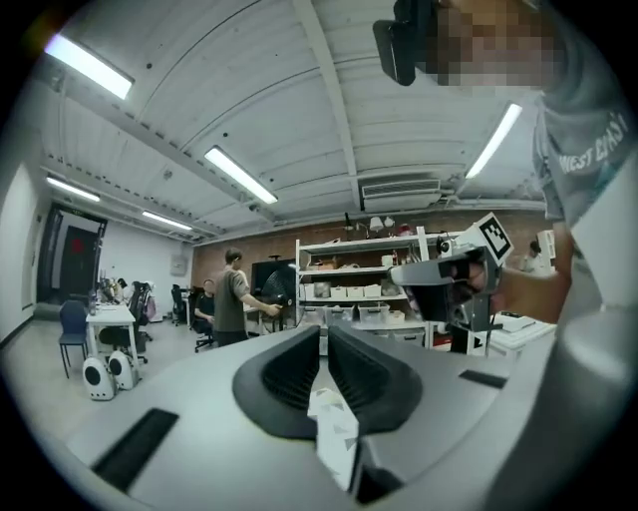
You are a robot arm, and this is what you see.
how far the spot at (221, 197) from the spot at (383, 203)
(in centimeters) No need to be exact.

The spot at (383, 203) lies at a distance from the spot at (221, 197) of about 306cm.

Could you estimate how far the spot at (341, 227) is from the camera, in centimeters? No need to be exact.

The estimated depth of the spot at (341, 227) from the camera is 305cm.

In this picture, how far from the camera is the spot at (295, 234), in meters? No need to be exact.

Seen from the camera, the spot at (295, 234) lies at a depth of 3.33m.

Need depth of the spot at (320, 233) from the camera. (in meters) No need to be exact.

The depth of the spot at (320, 233) is 3.16m.

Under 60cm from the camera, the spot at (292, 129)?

no

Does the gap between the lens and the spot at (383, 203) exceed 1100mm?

yes

